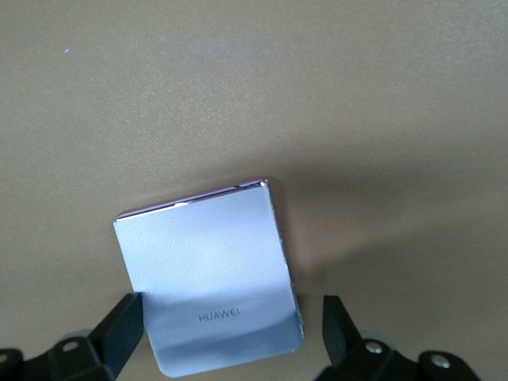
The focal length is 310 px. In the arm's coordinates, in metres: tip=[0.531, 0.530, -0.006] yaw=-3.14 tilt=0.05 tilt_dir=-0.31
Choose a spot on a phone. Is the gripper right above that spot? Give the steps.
Phone: at (210, 278)
Where the gripper would land: (235, 303)
Offset right in the image ≈ -0.010 m
Offset up in the image ≈ 0.020 m
Image right, in the arm's axes = (cos(yaw), sin(yaw)) = (cos(-3.14), sin(-3.14)) = (-1.000, -0.002)
Image up, in the arm's axes = (-sin(yaw), cos(yaw)) = (0.002, -1.000)
Move = offset right · image right + offset up · image up = -0.010 · (-1.000, -0.002) + 0.020 · (0.002, -1.000) = (0.010, -0.020) m
New position = tip + move = (0.531, 0.530) + (0.010, -0.020) = (0.541, 0.510) m
Distance to move = √(0.010² + (-0.020)²) = 0.022 m
Lined up (within 0.02 m)? 0.022 ≥ 0.02, so no
